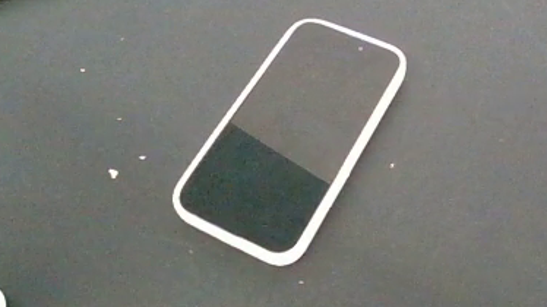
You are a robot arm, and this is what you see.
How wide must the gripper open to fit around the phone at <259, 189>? Somewhere near 7.6 centimetres.
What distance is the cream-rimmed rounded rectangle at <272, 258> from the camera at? About 28.2 centimetres.
